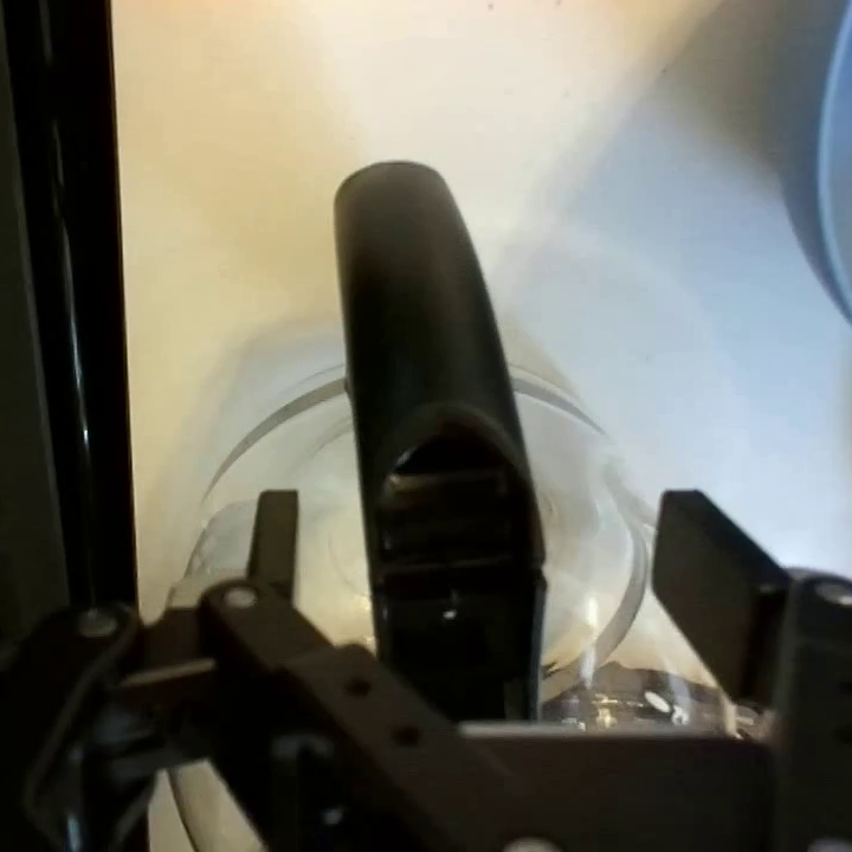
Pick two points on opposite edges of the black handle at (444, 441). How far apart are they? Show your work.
Real size ≈ 2.7 cm
Opposite edges: (357, 451), (522, 433)
Size in pixels = √((522 - 357)² + (451 - 433)²) = 166 px
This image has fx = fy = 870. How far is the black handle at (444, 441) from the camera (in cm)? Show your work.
Depth = focal length × real size / size in pixels = 870 × 2.7 / 166 = 14.2 cm
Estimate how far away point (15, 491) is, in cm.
25.3
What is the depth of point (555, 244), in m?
0.25
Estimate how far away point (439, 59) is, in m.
0.22
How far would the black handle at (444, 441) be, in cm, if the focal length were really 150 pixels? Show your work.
Depth = focal length × real size / size in pixels = 150 × 2.7 / 166 = 2.4 cm
